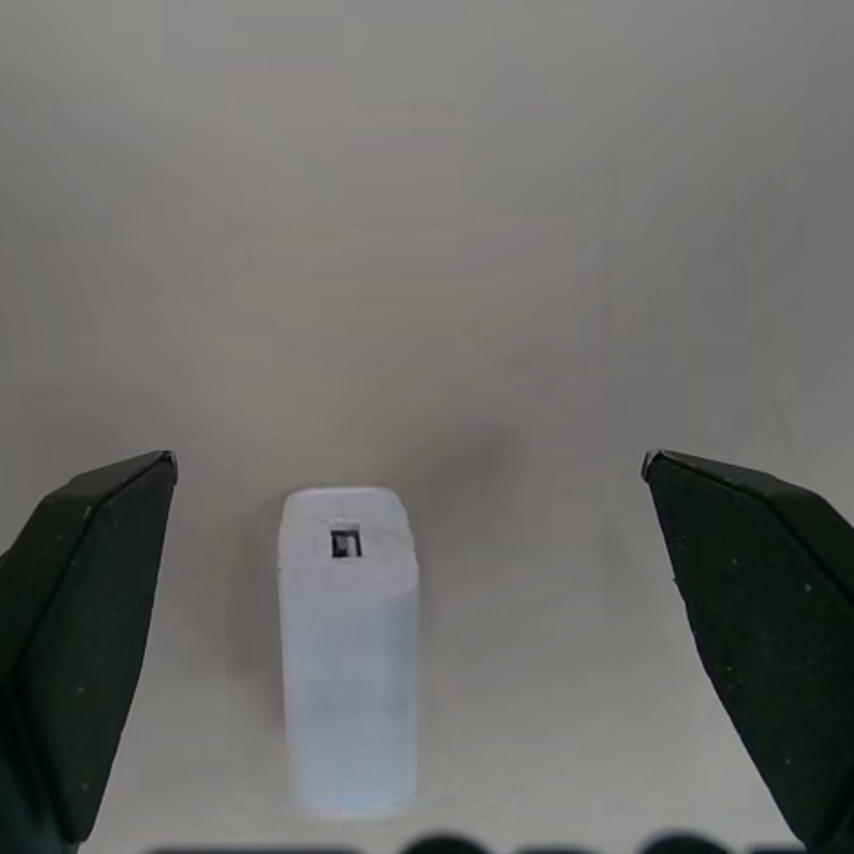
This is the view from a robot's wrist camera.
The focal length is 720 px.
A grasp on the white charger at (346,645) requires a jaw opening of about 0.021 meters.
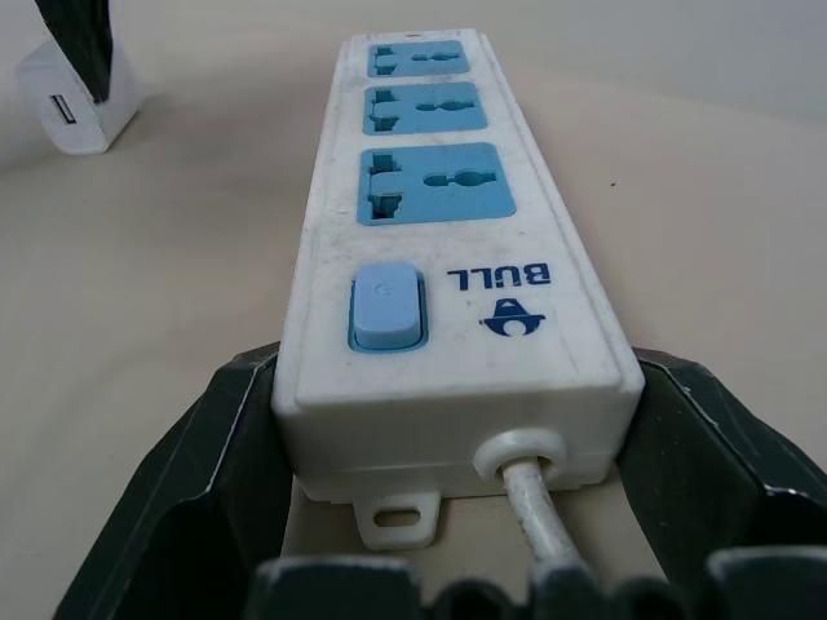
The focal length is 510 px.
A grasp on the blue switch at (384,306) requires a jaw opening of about 0.012 meters.
